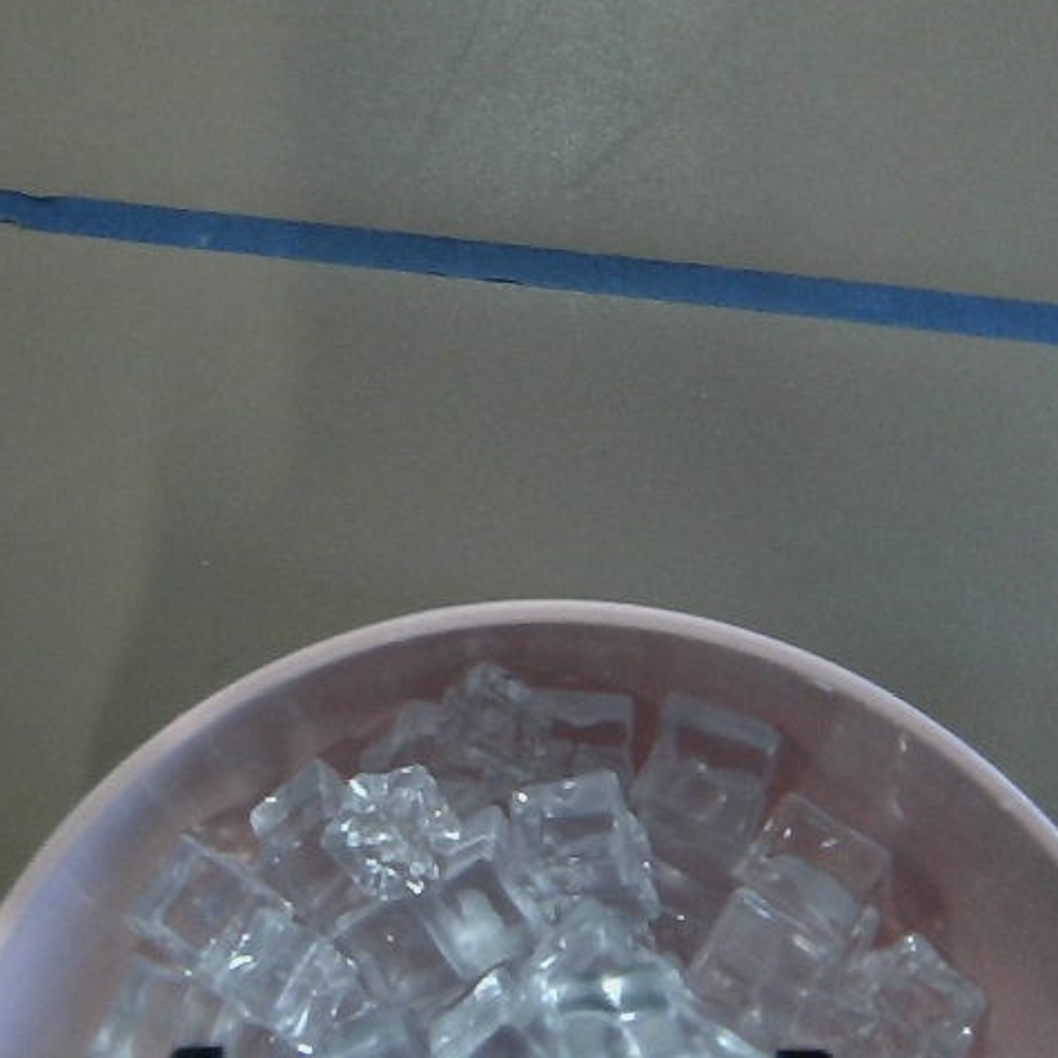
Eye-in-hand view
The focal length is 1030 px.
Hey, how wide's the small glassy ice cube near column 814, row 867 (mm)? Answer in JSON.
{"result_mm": 23}
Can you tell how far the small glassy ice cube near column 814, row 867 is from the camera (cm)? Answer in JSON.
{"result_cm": 19.8}
